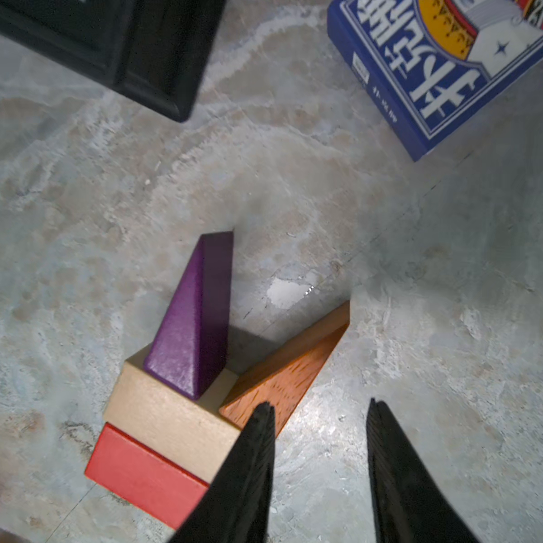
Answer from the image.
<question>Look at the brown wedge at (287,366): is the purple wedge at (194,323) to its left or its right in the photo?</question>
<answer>left</answer>
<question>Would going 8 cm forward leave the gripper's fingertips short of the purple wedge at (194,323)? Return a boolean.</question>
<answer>false</answer>
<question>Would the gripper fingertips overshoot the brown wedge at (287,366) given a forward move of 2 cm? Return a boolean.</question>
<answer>false</answer>
